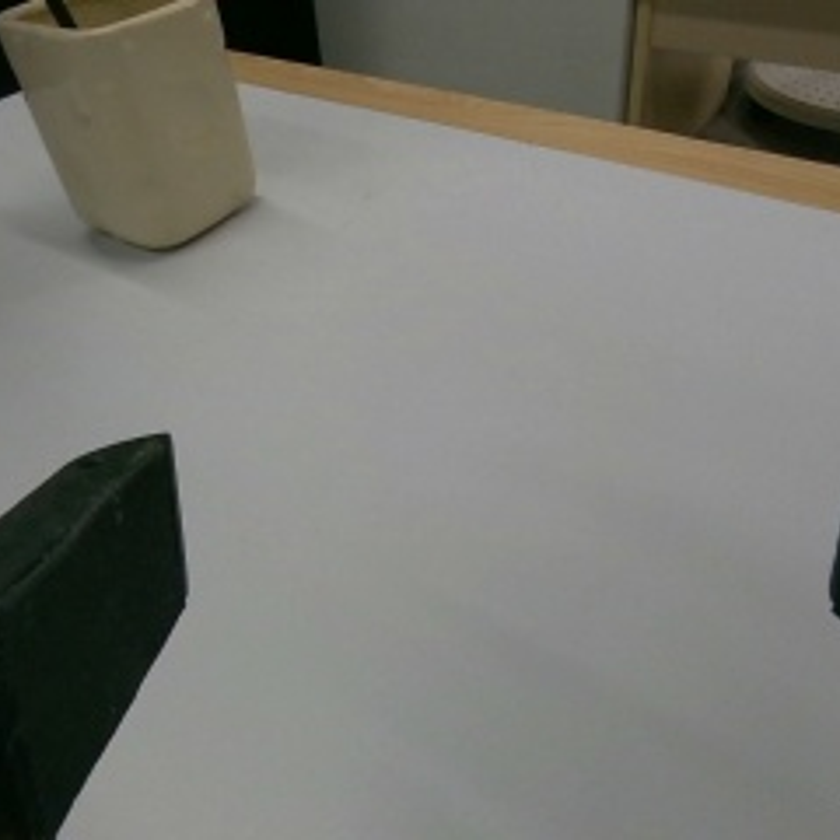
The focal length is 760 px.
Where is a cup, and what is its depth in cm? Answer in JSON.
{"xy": [124, 78], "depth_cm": 32.8}
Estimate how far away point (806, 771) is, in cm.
18.4
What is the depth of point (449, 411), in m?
0.287
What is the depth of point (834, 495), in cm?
24.6
